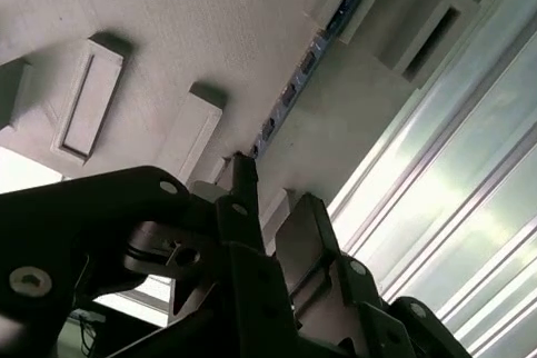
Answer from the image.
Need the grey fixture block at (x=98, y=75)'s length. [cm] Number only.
6.0
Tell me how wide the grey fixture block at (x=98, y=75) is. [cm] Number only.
1.8
